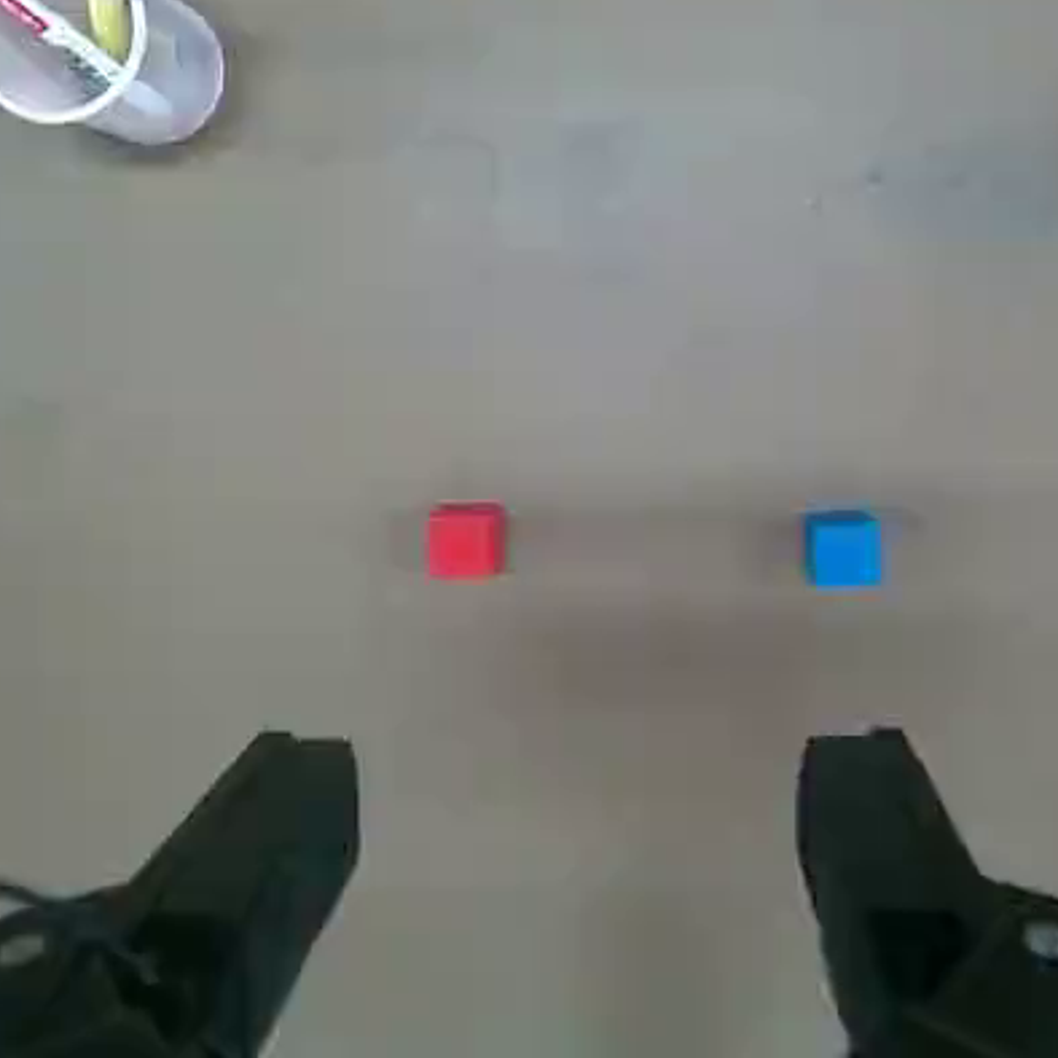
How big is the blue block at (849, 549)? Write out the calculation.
Physical span ~ 4.1 cm
Edge pixels: (806, 549), (882, 549)
Span in the image = 882 - 806 = 76 px
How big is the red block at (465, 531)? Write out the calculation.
Physical span ~ 4.1 cm
Edge pixels: (465, 503), (465, 578)
Span in the image = 578 - 503 = 75 px
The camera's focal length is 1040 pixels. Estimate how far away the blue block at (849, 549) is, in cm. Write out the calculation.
Depth = focal length * physical span / span in the image = 1040 * 4.1 / 76 = 56.1 cm
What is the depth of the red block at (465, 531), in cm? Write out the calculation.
Depth = focal length * physical span / span in the image = 1040 * 4.1 / 75 = 56.9 cm
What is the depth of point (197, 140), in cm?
58.2
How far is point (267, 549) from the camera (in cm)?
60.6
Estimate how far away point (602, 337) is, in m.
0.589
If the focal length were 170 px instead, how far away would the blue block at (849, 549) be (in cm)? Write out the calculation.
Depth = focal length * physical span / span in the image = 170 * 4.1 / 76 = 9.2 cm
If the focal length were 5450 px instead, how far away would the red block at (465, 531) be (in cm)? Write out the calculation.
Depth = focal length * physical span / span in the image = 5450 * 4.1 / 75 = 297.9 cm
